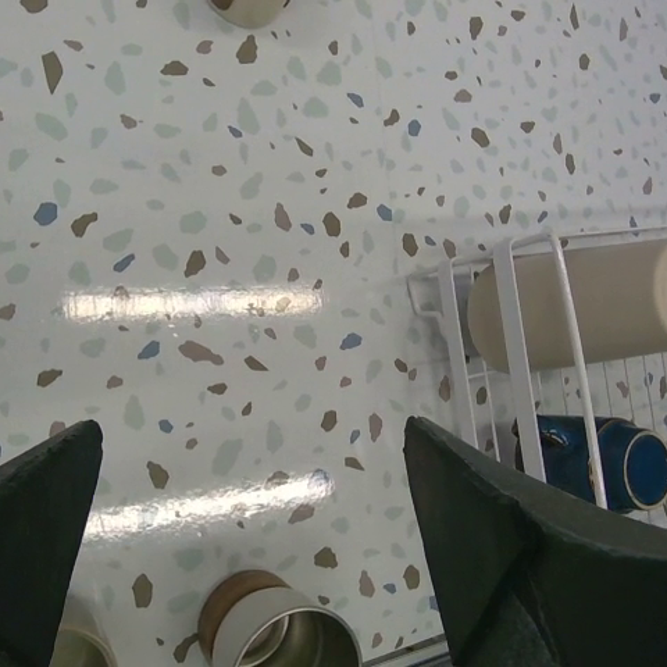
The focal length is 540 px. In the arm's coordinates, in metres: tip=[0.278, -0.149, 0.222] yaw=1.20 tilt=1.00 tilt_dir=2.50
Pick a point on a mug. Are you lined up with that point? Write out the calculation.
Mug: pixel (638, 464)
Going straight down, the gripper lands at: (139, 407)
Gap right in the picture ~ 0.292 m
Gap up in the picture ~ -0.036 m
Picture right, in the arm's axes = (cos(yaw), sin(yaw)) = (cos(1.20), sin(1.20)) = (0.362, 0.932)
Picture up, in the arm's axes = (-sin(yaw), cos(yaw)) = (-0.932, 0.362)
Move = gap right * picture right + gap up * picture up = 0.292 * (0.362, 0.932) + (-0.036) * (-0.932, 0.362) = (0.139, 0.259) m
New position = tip + move = (0.278, -0.149) + (0.139, 0.259) = (0.417, 0.110) m
Length of the move = sqrt(0.139**2 + 0.259**2) = 0.294 m
Lined up (within 0.02 m)? 0.294 >= 0.02, so no
